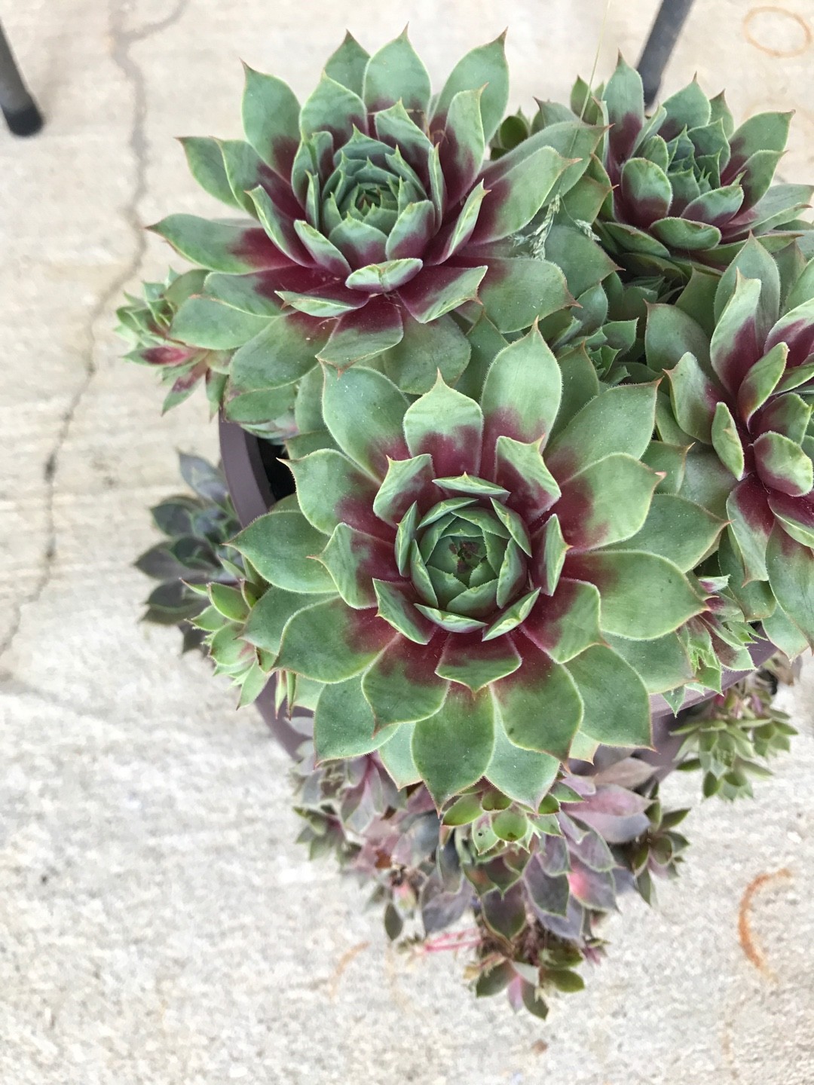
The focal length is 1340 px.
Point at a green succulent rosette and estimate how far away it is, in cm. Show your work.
Location: (481, 571)
Edges: (273, 666), (680, 497)
Apparent size = √((680 - 273)² + (666 - 497)²) = 441 px
True size ≈ 11.6 cm
Distance from the camera = focal length × true size / apparent size = 1340 × 11.6 / 441 = 35.2 cm
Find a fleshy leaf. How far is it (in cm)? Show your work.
Location: (455, 744)
Edges: (436, 805), (483, 690)
Apparent size = √((483 - 436)² + (805 - 690)²) = 124 px
True size ≈ 3.2 cm
Distance from the camera = focal length × true size / apparent size = 1340 × 3.2 / 124 = 34.6 cm
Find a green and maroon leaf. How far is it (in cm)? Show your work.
Location: (221, 244)
Edges: (148, 227), (291, 261)
Apparent size = √((291 - 148)² + (261 - 227)²) = 147 px
True size ≈ 4.3 cm
Distance from the camera = focal length × true size / apparent size = 1340 × 4.3 / 147 = 39.2 cm
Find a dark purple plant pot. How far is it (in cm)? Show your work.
Location: (267, 493)
Edges: (232, 498), (680, 741)
Apparent size = √((680 - 232)² + (741 - 498)²) = 510 px
True size ≈ 16.8 cm
Distance from the camera = focal length × true size / apparent size = 1340 × 16.8 / 510 = 44.1 cm
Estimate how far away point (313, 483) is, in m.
0.354
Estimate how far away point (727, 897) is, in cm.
59.4
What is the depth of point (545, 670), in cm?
34.7
